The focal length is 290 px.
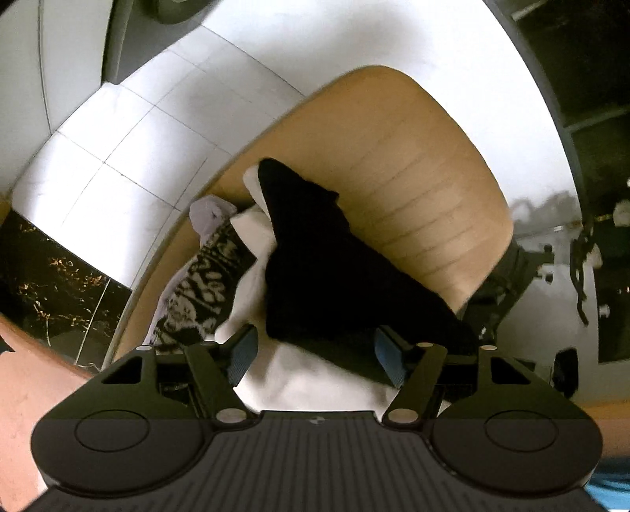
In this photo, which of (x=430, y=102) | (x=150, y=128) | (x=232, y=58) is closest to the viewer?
(x=430, y=102)

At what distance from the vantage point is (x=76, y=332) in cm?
55.3

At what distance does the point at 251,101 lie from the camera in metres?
1.042

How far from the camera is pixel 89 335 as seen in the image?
575 millimetres

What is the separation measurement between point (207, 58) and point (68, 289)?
1019 millimetres

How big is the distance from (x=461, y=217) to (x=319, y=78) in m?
1.149

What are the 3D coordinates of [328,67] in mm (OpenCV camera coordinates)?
(51, -870, 1113)

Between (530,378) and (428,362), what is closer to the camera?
(530,378)

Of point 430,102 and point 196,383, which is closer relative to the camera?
point 196,383

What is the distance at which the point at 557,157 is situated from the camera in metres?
1.058

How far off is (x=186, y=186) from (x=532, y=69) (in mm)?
1473

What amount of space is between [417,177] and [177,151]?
805 mm

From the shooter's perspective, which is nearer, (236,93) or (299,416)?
(299,416)

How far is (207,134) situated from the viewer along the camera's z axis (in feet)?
2.954

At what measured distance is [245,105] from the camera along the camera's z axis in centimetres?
102.2

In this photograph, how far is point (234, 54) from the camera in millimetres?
1034

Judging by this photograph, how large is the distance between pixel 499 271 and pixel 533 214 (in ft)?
1.563

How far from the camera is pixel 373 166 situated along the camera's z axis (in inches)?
11.99

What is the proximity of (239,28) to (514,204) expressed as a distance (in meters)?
1.735

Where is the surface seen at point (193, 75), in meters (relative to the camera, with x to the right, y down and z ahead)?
(-0.482, -0.723, 0.894)

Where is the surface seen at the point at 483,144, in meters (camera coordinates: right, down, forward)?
(0.830, -0.581, 1.209)

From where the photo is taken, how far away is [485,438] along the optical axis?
1.80 inches

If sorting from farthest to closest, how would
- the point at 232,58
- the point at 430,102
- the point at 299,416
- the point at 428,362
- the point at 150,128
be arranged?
the point at 232,58, the point at 150,128, the point at 430,102, the point at 428,362, the point at 299,416
